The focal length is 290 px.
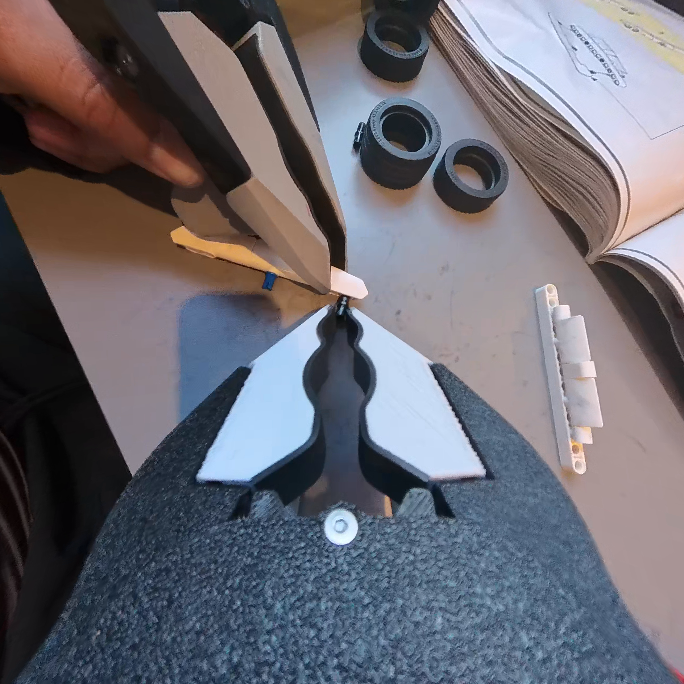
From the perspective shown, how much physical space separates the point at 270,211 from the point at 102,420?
21.4 centimetres

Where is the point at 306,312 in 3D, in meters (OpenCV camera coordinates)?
(-0.019, -0.015, 0.153)

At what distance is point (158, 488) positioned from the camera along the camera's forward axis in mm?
62

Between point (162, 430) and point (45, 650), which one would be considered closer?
point (45, 650)

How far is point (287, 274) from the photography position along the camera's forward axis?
14.7 centimetres

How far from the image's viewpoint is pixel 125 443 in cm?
12.7

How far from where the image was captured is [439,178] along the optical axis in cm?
17.5

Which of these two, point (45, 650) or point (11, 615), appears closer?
point (45, 650)

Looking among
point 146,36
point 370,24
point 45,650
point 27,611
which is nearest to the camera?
point 45,650

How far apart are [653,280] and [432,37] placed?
22.0 centimetres

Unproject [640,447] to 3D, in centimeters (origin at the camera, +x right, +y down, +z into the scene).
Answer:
(17.0, 6.0, 16.6)

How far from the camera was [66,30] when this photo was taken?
0.081 meters

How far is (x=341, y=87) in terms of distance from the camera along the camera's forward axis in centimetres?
18.7

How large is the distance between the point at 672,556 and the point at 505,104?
10.93 inches

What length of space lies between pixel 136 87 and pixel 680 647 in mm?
318

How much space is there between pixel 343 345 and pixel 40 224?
0.157 m

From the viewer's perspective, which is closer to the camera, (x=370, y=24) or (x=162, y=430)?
(x=162, y=430)

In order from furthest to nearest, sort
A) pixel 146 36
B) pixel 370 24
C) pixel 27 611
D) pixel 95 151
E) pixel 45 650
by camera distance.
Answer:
pixel 370 24 → pixel 27 611 → pixel 95 151 → pixel 146 36 → pixel 45 650

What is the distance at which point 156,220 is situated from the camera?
5.91 inches

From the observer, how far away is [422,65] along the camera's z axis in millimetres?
201

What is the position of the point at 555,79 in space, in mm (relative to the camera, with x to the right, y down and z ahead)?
(128, -158, 174)

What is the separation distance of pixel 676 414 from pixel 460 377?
138 millimetres

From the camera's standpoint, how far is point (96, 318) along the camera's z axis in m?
0.136
